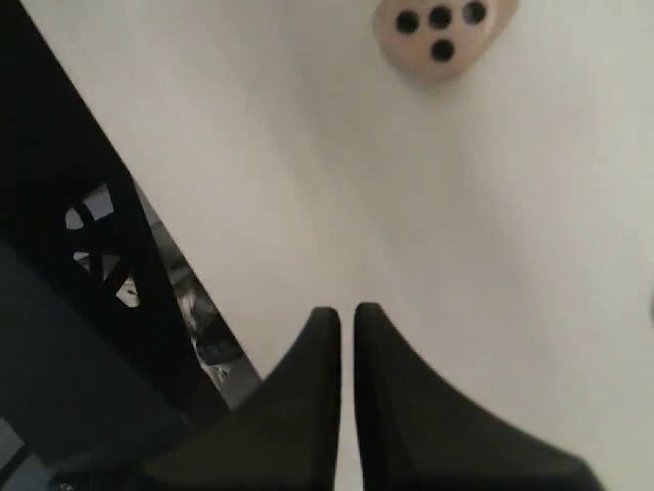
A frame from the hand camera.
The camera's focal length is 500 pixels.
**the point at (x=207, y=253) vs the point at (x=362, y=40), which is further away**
The point at (x=207, y=253)

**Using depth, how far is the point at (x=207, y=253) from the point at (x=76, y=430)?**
14.4 cm

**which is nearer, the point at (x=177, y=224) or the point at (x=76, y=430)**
The point at (x=177, y=224)

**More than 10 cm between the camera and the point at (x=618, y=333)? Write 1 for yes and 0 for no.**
1

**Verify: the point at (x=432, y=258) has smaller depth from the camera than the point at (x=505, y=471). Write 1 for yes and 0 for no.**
0

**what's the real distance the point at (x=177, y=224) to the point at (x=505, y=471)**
17.8 cm

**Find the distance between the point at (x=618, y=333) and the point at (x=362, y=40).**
14.1 cm

